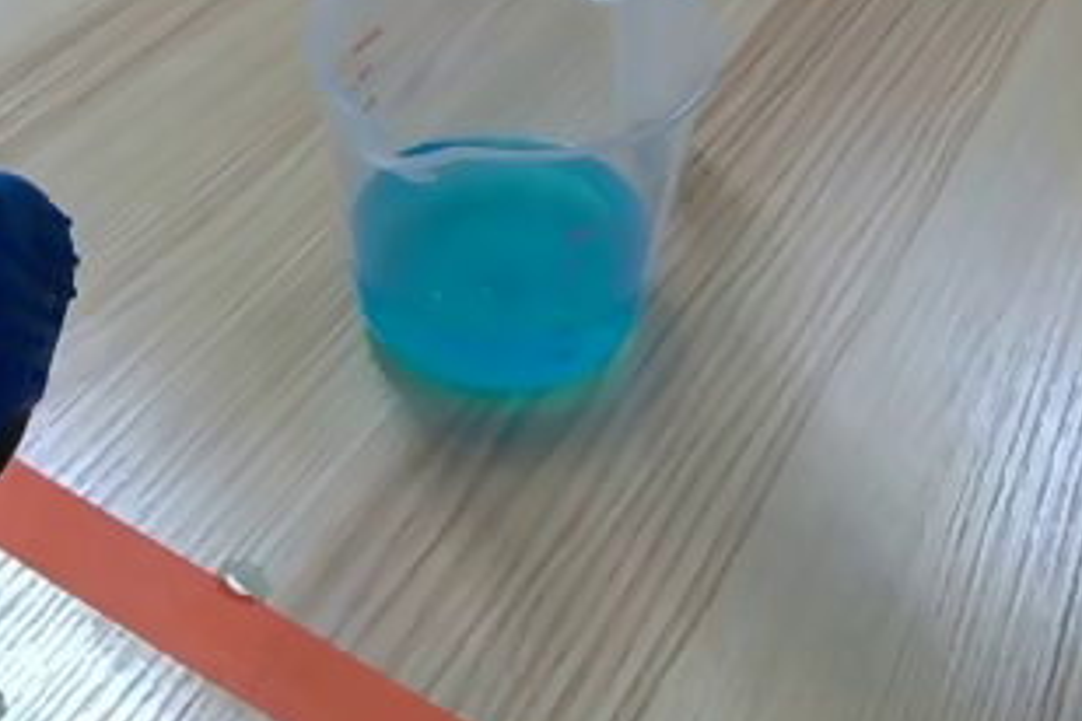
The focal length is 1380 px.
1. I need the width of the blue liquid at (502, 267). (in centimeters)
~6.9 cm.
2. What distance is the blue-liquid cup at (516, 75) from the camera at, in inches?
~14.6 in.
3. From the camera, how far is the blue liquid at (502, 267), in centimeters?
~31.5 cm.
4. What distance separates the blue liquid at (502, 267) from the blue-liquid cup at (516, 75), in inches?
~2.9 in.
